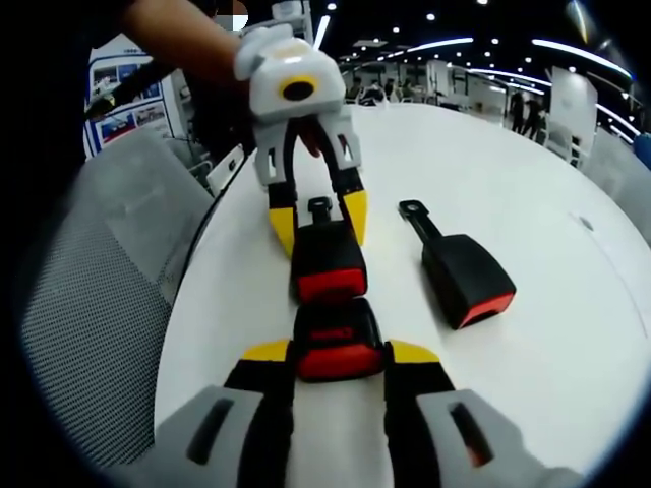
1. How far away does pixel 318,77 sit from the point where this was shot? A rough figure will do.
Approx. 11 cm
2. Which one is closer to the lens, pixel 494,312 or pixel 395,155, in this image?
Pixel 494,312
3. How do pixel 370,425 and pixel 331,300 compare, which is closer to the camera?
Pixel 370,425
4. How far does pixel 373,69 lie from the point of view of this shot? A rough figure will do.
Approx. 435 cm
